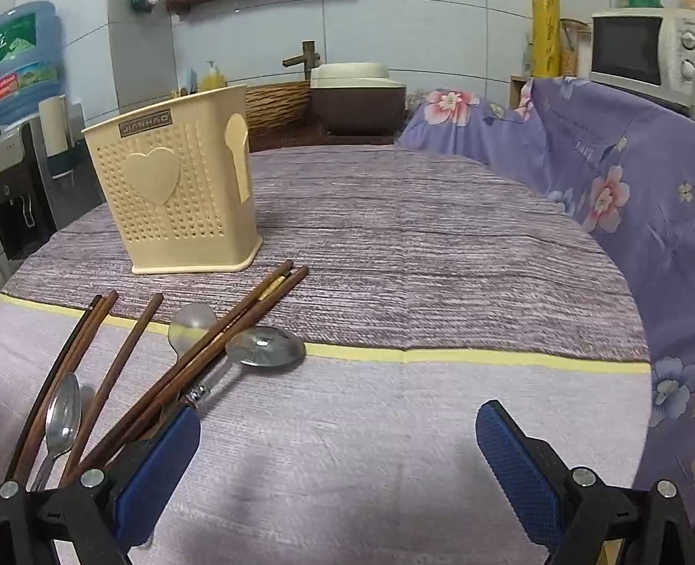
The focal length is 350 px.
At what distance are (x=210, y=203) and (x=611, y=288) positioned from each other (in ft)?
1.163

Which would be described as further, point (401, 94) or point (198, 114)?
point (401, 94)

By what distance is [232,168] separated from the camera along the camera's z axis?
24.6cm

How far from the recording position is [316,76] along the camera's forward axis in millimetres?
720

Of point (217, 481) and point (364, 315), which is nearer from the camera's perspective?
point (217, 481)

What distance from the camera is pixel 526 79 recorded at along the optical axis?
918 millimetres

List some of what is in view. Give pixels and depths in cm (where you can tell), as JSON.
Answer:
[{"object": "table", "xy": [393, 422], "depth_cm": 16.3}, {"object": "large spoon", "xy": [267, 347], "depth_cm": 19.6}, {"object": "floral purple cover", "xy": [674, 214]}]

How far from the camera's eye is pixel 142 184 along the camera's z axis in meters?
0.241

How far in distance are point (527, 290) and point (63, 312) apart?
41.3 cm

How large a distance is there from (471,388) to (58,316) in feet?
1.157

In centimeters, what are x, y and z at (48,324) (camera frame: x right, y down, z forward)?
(-28.3, 3.4, 23.4)

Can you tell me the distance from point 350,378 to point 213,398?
0.080m

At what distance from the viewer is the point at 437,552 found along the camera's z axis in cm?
10.5

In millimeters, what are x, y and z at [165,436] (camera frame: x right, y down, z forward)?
(-50, 41, 78)

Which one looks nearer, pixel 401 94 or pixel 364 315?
pixel 364 315

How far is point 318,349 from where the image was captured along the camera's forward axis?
0.208 metres

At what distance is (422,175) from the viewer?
1.581ft

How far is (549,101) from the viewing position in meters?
0.796
